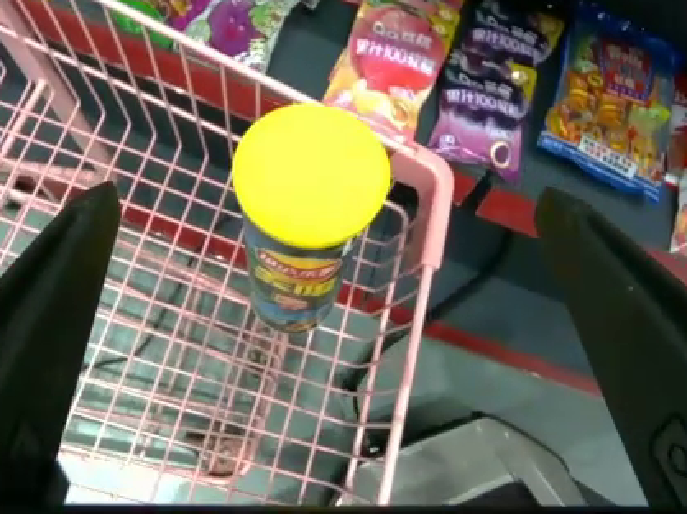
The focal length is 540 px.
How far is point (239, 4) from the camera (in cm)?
57.5
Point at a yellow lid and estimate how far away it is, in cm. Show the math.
Location: (311, 161)
Endpoints: (256, 121), (363, 227)
Apparent size = sqrt((363 - 256)**2 + (227 - 121)**2) = 151 px
Actual size ~ 6.8 cm
Distance = focal length * actual size / apparent size = 540 * 6.8 / 151 = 24.3 cm
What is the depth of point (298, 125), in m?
0.245
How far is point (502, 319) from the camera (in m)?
1.067
